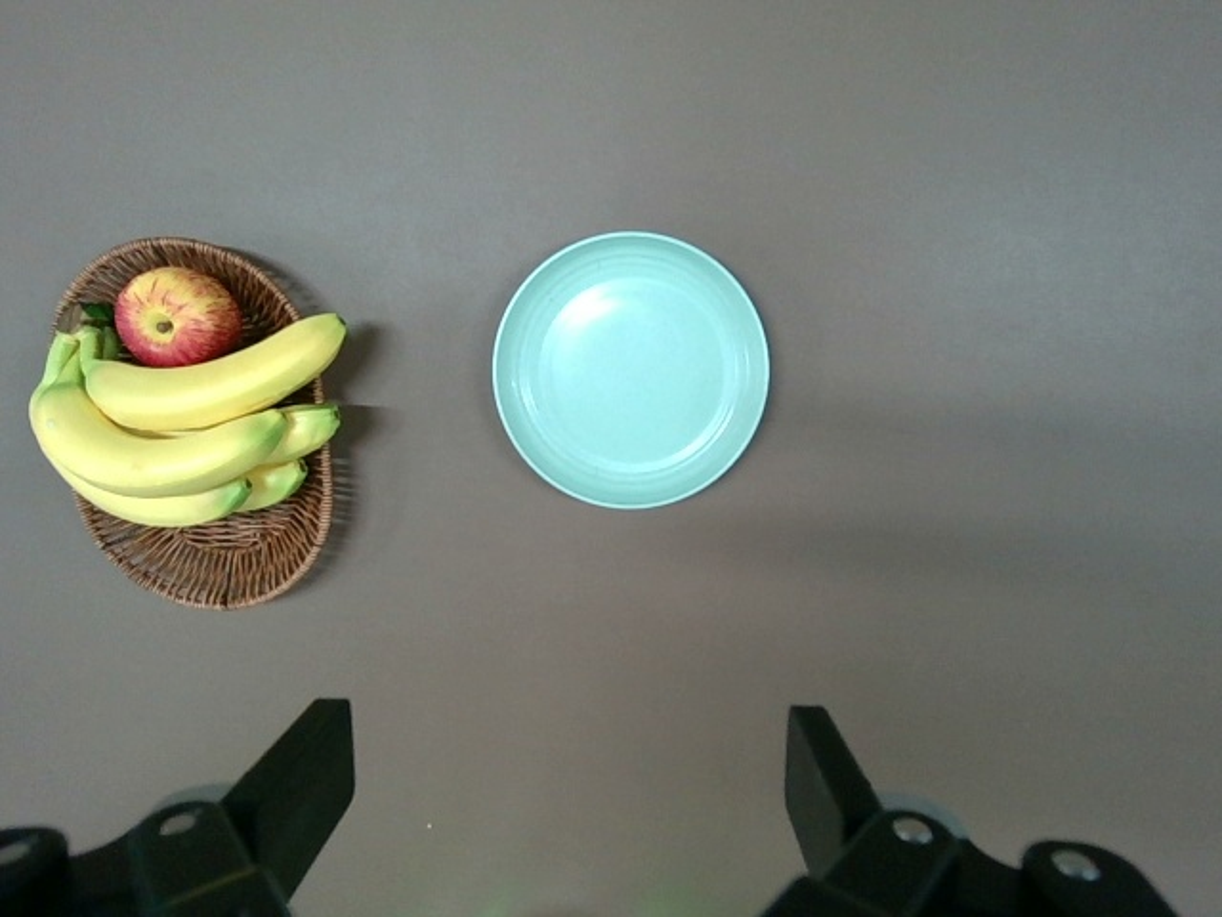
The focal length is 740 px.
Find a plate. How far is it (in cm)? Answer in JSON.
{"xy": [631, 354], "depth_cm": 54.9}
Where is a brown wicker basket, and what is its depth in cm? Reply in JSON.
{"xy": [239, 562], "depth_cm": 58.6}
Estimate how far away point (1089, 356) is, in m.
0.54
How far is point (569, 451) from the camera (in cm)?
56.2
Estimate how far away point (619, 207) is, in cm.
53.1
